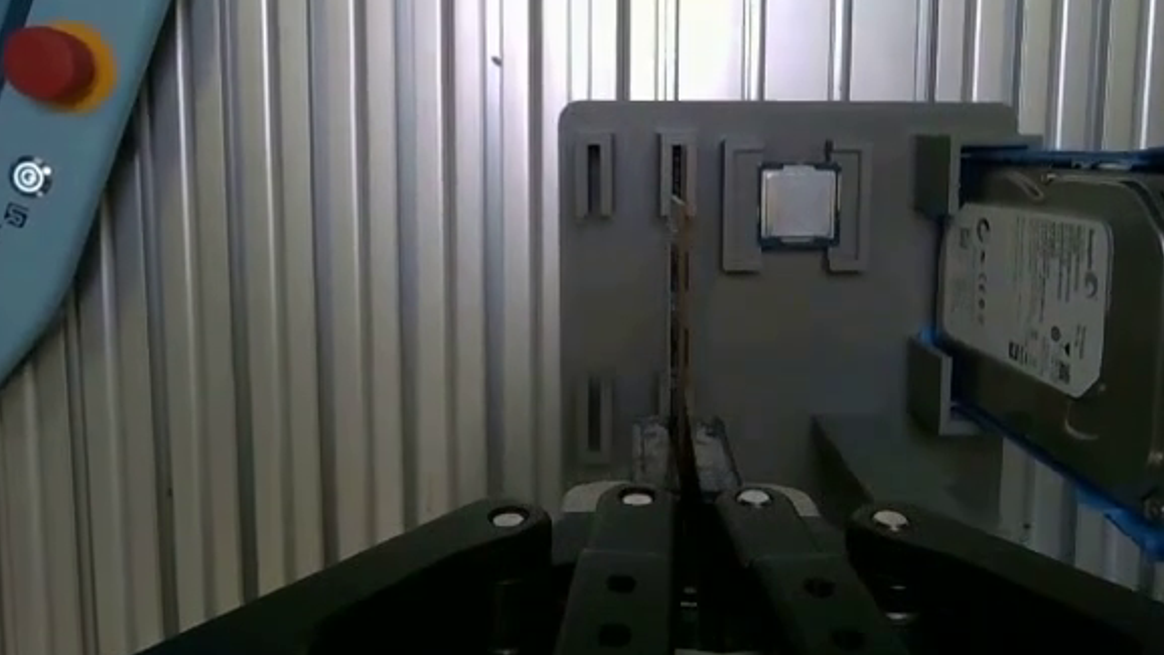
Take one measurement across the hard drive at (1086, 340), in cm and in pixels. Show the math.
Real span: about 10.0 cm
Opposite edges: (1079, 481), (1096, 169)
Span in the image = sqrt((1096 - 1079)^2 + (481 - 169)^2) = 312 px
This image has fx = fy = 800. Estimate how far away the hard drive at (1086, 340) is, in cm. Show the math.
Depth = focal length * real span / span in the image = 800 * 10.0 / 312 = 25.6 cm
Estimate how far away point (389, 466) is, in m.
0.374
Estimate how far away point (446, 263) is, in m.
0.366
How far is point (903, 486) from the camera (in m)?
0.291
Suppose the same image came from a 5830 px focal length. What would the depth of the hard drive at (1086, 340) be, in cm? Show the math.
Depth = focal length * real span / span in the image = 5830 * 10.0 / 312 = 186.9 cm
